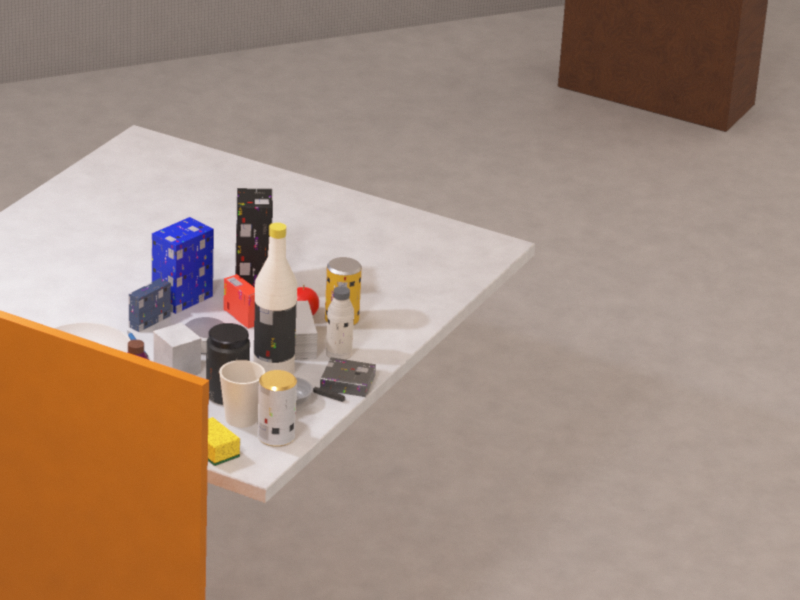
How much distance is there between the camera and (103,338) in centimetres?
487.1

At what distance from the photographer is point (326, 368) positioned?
4.806 m

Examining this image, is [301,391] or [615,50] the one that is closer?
[301,391]

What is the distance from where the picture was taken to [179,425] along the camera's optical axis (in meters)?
4.217

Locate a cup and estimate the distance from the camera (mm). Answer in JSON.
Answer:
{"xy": [240, 392], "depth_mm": 4616}

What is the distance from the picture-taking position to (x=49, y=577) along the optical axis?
451.7 cm

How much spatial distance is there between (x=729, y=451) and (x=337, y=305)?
159.9cm

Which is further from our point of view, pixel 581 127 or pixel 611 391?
pixel 581 127

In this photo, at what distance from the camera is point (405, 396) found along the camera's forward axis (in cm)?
626.2

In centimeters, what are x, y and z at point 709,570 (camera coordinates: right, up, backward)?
(67.0, -58.6, -570.3)

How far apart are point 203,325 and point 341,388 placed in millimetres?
309

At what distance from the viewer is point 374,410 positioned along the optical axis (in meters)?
6.200

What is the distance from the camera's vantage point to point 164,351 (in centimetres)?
477.8

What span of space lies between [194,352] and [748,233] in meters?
2.649

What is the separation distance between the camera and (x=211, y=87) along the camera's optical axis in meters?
7.698

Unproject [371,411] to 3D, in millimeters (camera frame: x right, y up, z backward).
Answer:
(-67, -262, -6196)

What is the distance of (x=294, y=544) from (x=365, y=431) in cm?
49.0

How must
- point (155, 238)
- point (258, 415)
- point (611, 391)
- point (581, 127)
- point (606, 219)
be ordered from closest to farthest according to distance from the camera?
point (258, 415) < point (155, 238) < point (611, 391) < point (606, 219) < point (581, 127)
